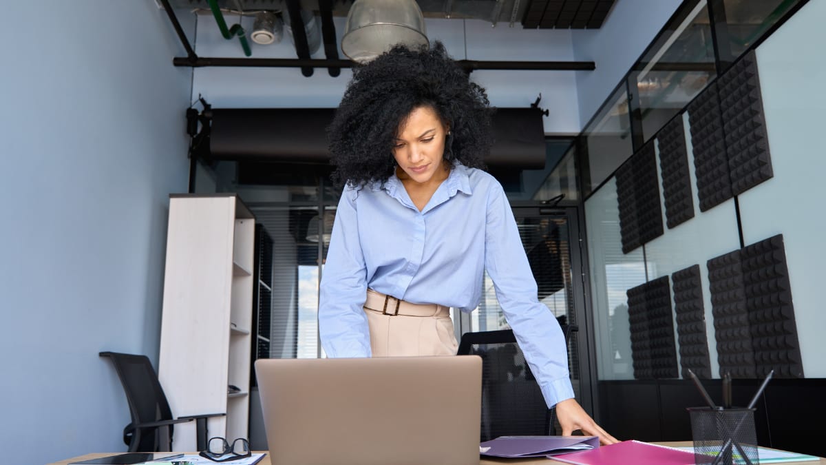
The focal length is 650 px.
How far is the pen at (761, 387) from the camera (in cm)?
84.3
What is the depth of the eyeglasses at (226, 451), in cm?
129.5
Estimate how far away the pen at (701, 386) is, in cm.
84.3
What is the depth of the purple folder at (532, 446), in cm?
117.4
